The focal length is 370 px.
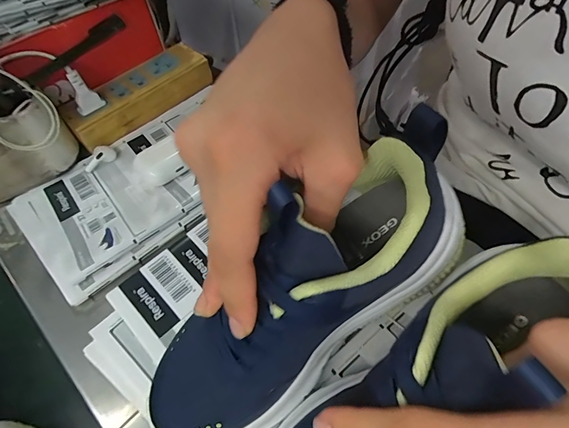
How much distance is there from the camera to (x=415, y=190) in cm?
15.7

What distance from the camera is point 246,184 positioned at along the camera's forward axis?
0.459ft

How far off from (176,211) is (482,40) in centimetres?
23.4

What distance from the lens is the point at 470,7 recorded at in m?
0.188

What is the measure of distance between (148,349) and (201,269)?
6.5 cm

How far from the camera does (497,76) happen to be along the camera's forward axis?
0.629 feet

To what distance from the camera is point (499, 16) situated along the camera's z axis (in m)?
0.176

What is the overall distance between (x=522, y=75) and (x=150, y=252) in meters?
0.271

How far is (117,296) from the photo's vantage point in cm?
26.9

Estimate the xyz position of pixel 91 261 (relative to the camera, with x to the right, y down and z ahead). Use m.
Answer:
(-0.144, 0.035, 0.277)

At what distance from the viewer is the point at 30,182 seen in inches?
13.58

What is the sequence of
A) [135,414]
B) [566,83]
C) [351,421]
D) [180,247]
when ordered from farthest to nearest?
[180,247]
[135,414]
[566,83]
[351,421]

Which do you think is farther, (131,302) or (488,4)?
(131,302)

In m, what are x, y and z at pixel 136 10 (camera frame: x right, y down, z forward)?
(-0.151, -0.208, 0.381)

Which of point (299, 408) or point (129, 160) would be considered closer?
point (299, 408)

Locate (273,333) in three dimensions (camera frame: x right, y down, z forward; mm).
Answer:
(-5, 51, 158)

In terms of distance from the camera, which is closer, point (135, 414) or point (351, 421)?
point (351, 421)

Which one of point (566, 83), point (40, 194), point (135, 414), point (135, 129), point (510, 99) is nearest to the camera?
point (566, 83)

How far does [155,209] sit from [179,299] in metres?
0.079

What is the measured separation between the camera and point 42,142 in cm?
32.2

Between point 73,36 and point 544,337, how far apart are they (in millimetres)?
421

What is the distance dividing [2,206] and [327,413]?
1.150 feet

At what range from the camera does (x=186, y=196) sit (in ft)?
1.022
